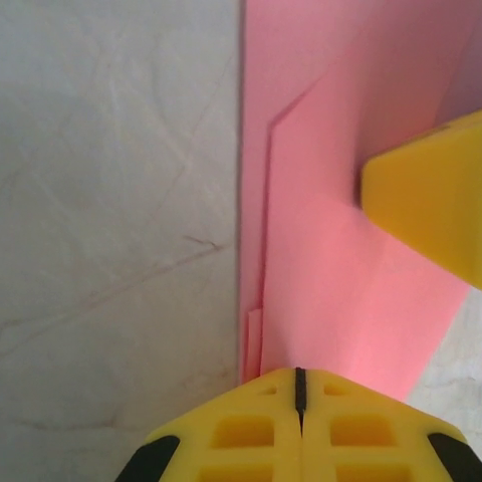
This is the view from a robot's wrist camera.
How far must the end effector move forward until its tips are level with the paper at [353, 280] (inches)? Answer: 0.9 in
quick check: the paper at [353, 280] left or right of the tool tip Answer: Right
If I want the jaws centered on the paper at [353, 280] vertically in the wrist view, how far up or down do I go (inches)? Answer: 0.6 in up
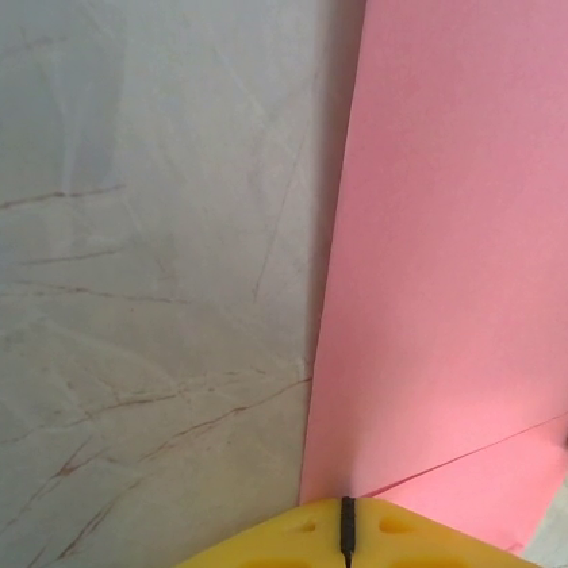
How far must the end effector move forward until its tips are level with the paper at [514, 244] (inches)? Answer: 0.9 in
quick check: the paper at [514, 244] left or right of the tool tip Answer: Right
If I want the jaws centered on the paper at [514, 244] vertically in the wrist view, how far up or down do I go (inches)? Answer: 1.7 in up
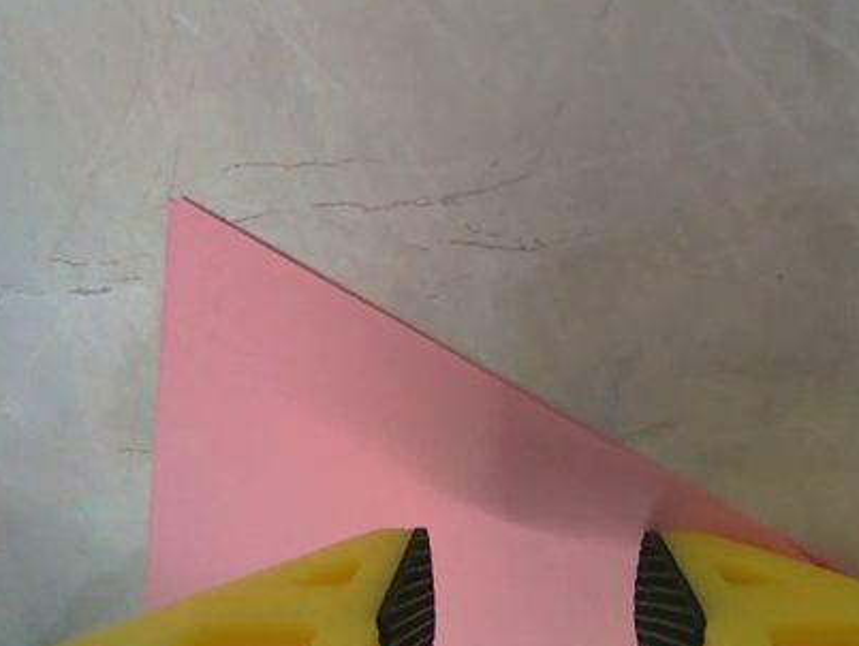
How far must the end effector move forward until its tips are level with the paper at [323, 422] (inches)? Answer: 0.8 in
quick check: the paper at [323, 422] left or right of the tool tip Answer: Left
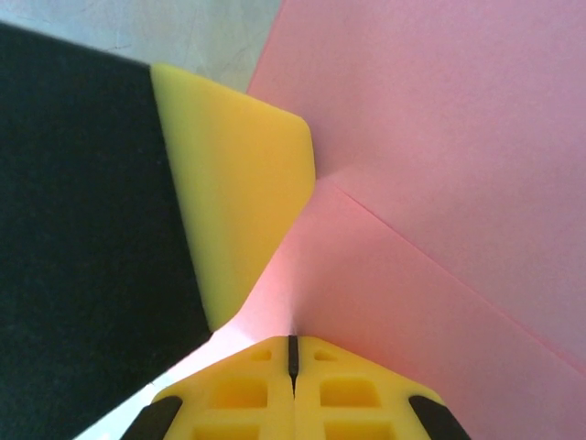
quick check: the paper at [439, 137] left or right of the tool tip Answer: Right
